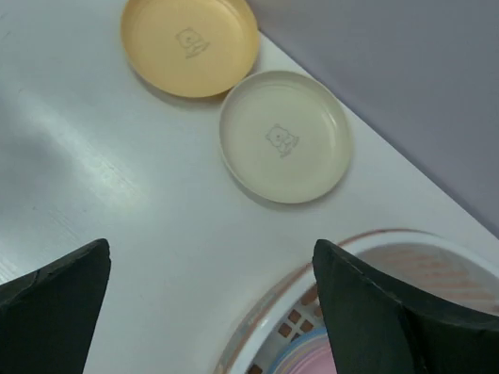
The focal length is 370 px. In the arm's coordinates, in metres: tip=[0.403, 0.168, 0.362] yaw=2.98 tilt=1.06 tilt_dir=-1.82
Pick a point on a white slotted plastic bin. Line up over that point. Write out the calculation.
White slotted plastic bin: at (434, 264)
Spot straight below the gripper: (180, 261)
Gap right in the picture ≈ 0.284 m
Gap up in the picture ≈ -0.004 m
Picture right, in the arm's axes = (cos(yaw), sin(yaw)) = (cos(2.98), sin(2.98)) = (-0.987, 0.161)
Picture up, in the arm's axes = (-sin(yaw), cos(yaw)) = (-0.161, -0.987)
Move = gap right · picture right + gap up · picture up = 0.284 · (-0.987, 0.161) + (-0.004) · (-0.161, -0.987) = (-0.280, 0.050) m
Goal = tip + move = (0.403, 0.168) + (-0.280, 0.050) = (0.123, 0.218) m
Length of the move = √((-0.280)² + 0.050²) = 0.284 m
Already lined up (within 0.02 m)? 0.284 ≥ 0.02, so no
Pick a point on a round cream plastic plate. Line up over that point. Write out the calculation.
Round cream plastic plate: at (285, 136)
Spot straight below the gripper: (180, 261)
Gap right in the picture ≈ 0.146 m
Gap up in the picture ≈ 0.179 m
Picture right, in the arm's axes = (cos(yaw), sin(yaw)) = (cos(2.98), sin(2.98)) = (-0.987, 0.161)
Picture up, in the arm's axes = (-sin(yaw), cos(yaw)) = (-0.161, -0.987)
Move = gap right · picture right + gap up · picture up = 0.146 · (-0.987, 0.161) + 0.179 · (-0.161, -0.987) = (-0.173, -0.153) m
Goal = tip + move = (0.403, 0.168) + (-0.173, -0.153) = (0.230, 0.015) m
Length of the move = √((-0.173)² + (-0.153)²) = 0.231 m
Already lined up (within 0.02 m)? 0.231 ≥ 0.02, so no
